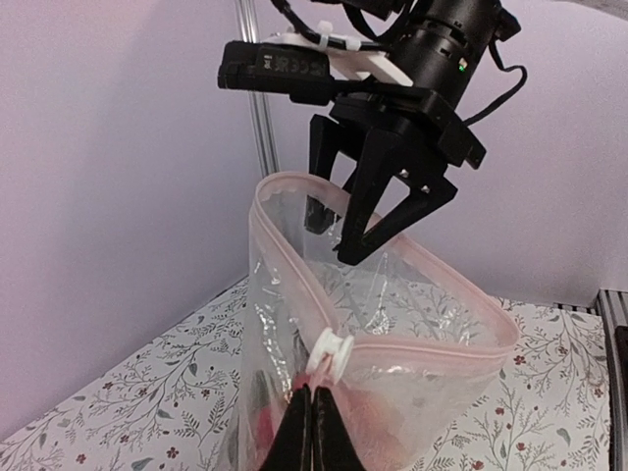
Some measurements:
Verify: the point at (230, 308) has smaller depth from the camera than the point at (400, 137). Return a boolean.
false
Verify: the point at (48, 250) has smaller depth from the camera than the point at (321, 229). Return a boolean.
false
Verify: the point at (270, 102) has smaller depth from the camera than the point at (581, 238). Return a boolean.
false
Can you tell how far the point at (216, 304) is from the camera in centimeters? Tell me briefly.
In camera coordinates, the point at (216, 304) has a depth of 63.9 centimetres.
